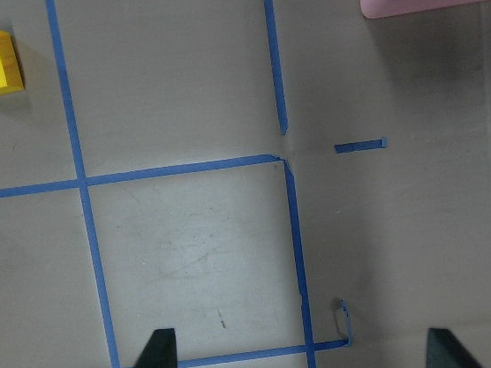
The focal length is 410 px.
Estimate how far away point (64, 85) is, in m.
0.462
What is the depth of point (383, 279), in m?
0.495
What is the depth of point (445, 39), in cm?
46.4
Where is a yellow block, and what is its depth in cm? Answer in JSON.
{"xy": [3, 76], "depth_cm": 43.0}
